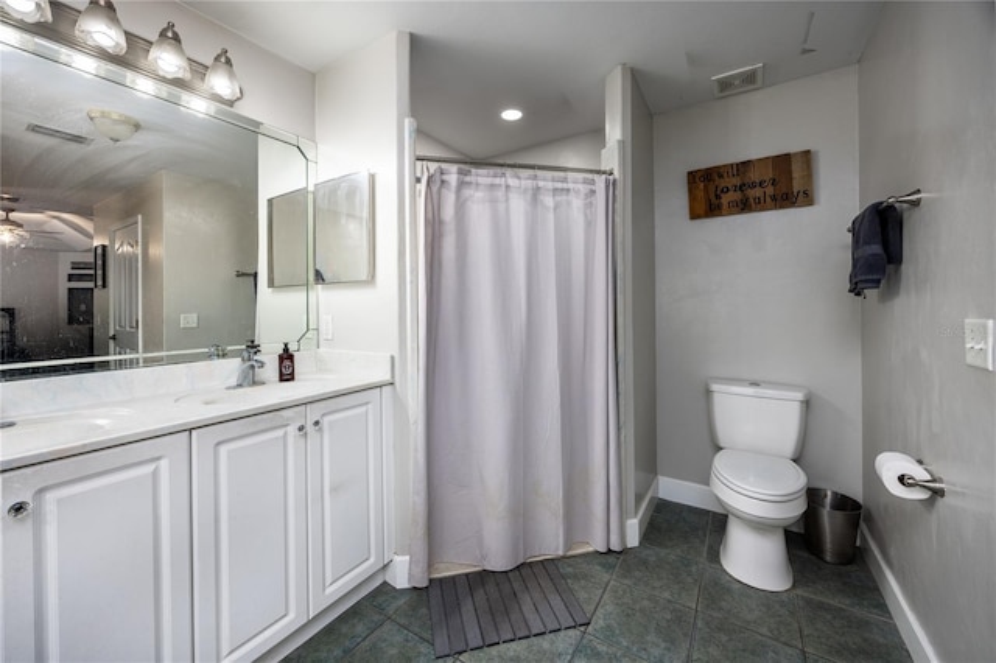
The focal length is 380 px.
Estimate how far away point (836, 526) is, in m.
1.850
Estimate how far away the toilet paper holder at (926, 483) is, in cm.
116.9
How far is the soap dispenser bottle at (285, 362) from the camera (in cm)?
176.5
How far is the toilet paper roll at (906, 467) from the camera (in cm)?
121.5
